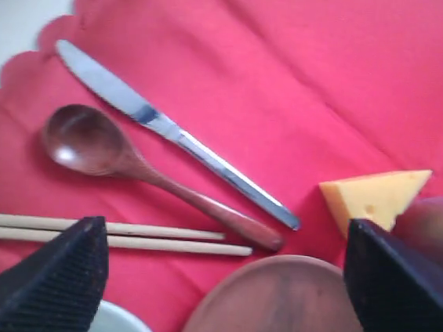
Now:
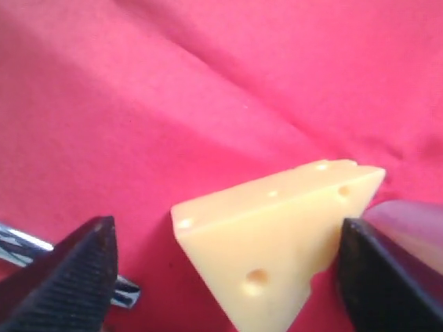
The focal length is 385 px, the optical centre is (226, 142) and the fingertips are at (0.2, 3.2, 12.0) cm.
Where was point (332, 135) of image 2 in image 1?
[399, 157]
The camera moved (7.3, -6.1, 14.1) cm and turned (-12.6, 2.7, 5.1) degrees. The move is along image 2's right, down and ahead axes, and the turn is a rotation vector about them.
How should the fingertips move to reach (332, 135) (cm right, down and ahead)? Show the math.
Match in image 1: (399, 157)
Lens distortion: small
Corrected for the turn = (399, 157) rotated by (12.6, -2.7, -5.1) degrees = (378, 57)
Parallax in y = 57 - 135 = -78 px
Pixels from centre = 57 - 142 = -85 px
Depth = (focal length × move down - pixels from centre × move ahead) / parallax = (385 × (-6.1) - (-85) × 14.1) / (-78) = (-2348.5 - (-1198.5)) / (-78) = -1150 / (-78) = 14.7 cm
Right of the camera = (x - centre x) × depth / focal length = (332 - 226) × 14.7 / 385 = 4.0 cm
Down from the camera = (y - centre y) × depth / focal length = (135 - 142) × 14.7 / 385 = -0.3 cm
From the fingertips = (right, down, depth) - fingertips = (4.0, -0.3, 14.7) - (0.2, 3.2, 12.0) = (3.8, -3.5, 2.7) cm
Between the fingers? no
